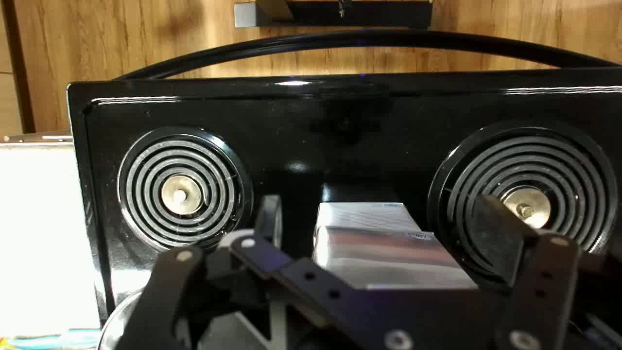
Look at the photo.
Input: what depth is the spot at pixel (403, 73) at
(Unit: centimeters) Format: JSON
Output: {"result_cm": 44.2}
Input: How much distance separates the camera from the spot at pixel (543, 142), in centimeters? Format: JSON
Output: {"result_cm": 44.2}
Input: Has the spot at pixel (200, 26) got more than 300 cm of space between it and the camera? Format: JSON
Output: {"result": false}
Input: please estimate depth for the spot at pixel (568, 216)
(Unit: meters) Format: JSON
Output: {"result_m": 0.458}
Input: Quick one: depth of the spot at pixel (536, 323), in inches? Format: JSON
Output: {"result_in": 2.9}
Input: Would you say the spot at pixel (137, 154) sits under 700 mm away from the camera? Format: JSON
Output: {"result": true}
